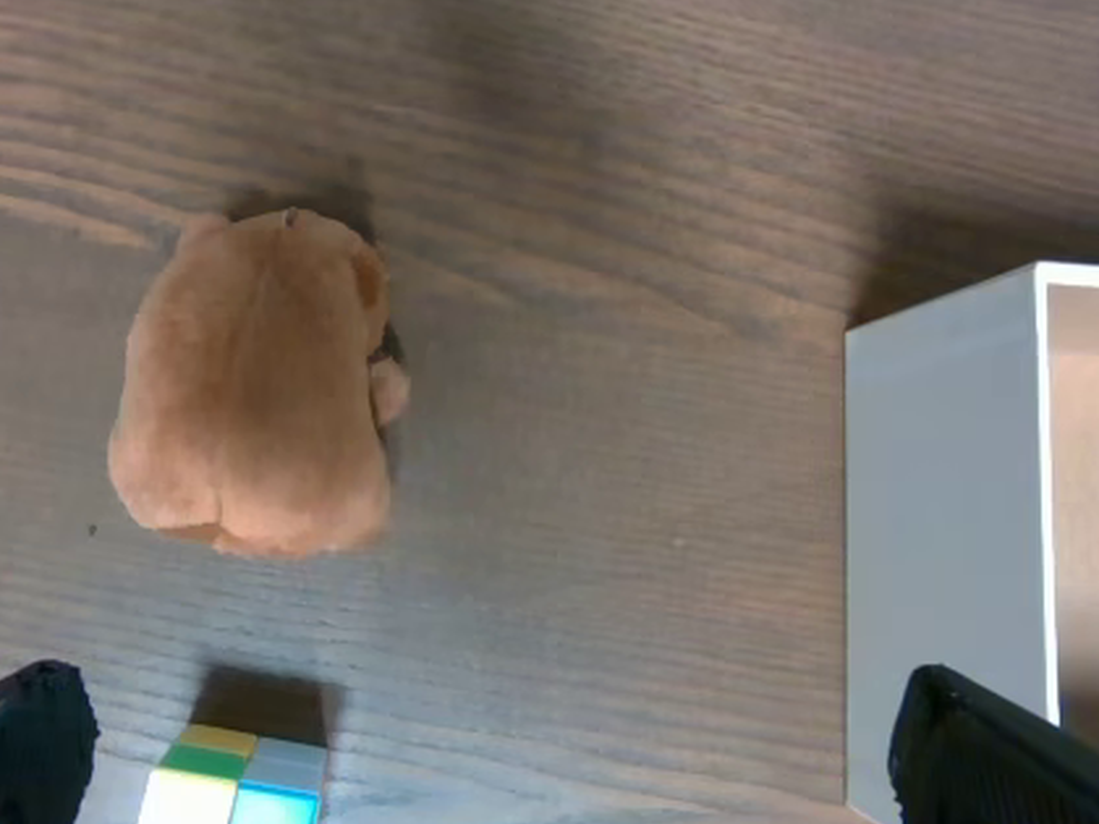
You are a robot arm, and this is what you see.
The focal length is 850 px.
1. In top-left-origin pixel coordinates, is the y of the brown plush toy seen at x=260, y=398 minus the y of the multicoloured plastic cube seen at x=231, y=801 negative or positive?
negative
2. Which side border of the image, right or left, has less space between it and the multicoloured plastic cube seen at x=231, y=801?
left
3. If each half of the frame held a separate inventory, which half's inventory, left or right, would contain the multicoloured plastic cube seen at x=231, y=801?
left
